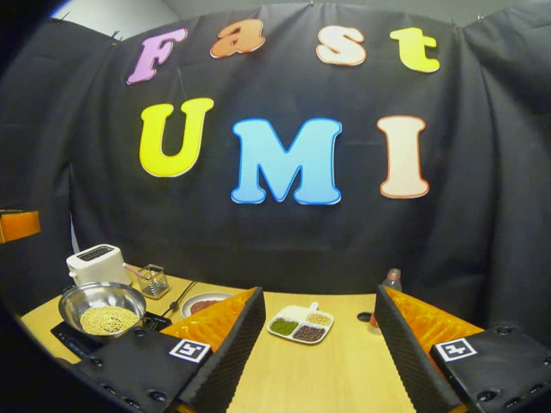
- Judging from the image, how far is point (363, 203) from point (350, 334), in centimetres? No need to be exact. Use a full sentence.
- The actual distance between point (363, 203) and point (350, 334) is close to 46 cm.
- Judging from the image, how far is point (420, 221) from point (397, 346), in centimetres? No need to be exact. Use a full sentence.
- The actual distance between point (420, 221) and point (397, 346) is close to 74 cm.
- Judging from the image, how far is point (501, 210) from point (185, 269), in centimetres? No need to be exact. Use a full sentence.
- The actual distance between point (501, 210) and point (185, 269) is close to 116 cm.
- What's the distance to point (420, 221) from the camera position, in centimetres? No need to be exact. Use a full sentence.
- Point (420, 221) lies at roughly 68 cm from the camera.
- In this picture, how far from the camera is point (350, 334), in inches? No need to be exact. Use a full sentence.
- From the lens, point (350, 334) is about 20 in away.
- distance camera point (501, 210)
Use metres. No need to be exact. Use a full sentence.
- The z-distance from the camera to point (501, 210) is 0.47 m.
